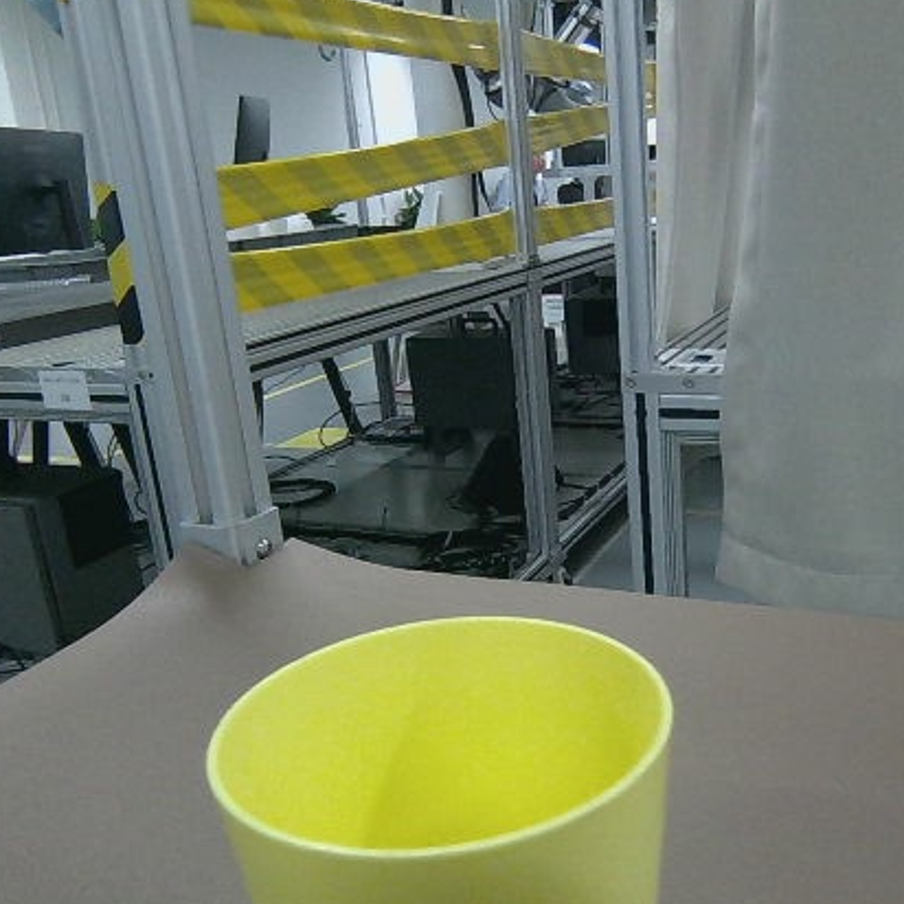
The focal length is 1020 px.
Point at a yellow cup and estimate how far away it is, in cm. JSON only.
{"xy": [439, 791], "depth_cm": 20.6}
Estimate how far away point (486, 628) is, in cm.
20.1
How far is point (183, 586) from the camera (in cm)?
43.5
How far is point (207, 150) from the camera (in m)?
0.42
